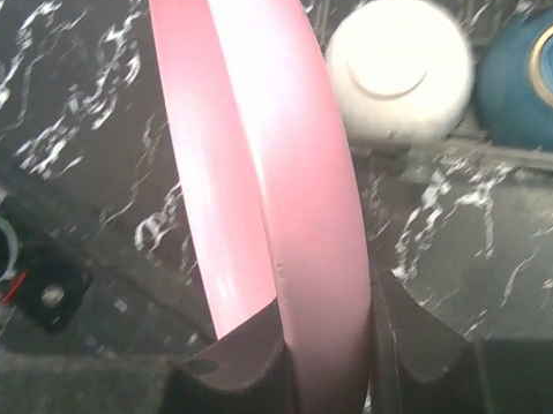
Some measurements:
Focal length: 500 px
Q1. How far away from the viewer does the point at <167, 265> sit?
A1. 46.6 centimetres

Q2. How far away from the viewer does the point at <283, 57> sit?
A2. 9.2 centimetres

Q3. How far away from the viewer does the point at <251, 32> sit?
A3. 9.0 centimetres

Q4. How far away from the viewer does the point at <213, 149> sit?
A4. 23.8 centimetres

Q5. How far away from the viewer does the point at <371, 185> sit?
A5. 40.6 centimetres

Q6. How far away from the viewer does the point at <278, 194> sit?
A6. 8.7 centimetres

